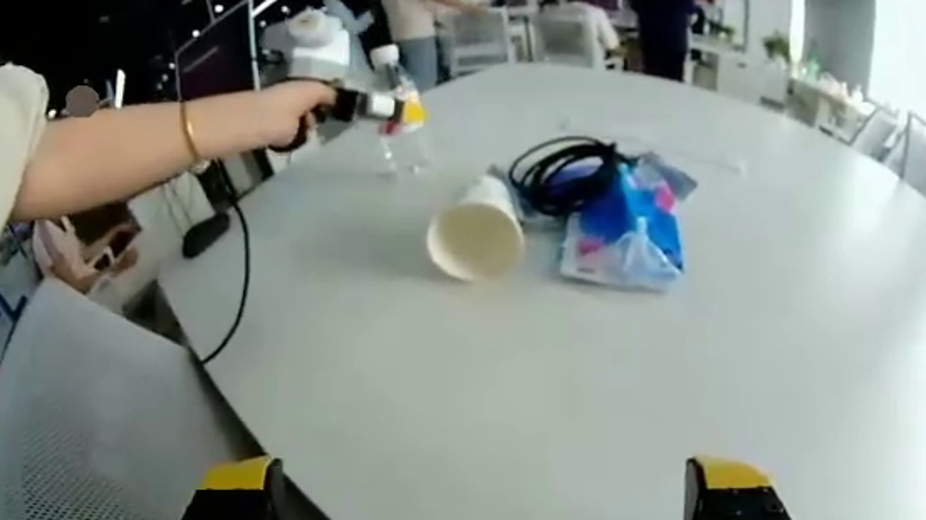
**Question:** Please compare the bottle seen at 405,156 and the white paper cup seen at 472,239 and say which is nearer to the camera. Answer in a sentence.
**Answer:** Weighing the bottle seen at 405,156 against the white paper cup seen at 472,239 for camera distance, the nearer is the white paper cup.

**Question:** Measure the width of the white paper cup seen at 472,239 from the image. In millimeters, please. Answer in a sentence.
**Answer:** To grasp the white paper cup seen at 472,239, the gripper must open about 76 mm.

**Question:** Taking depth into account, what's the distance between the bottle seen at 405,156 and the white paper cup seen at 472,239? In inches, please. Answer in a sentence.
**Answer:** The bottle seen at 405,156 and the white paper cup seen at 472,239 are 9.0 in apart.

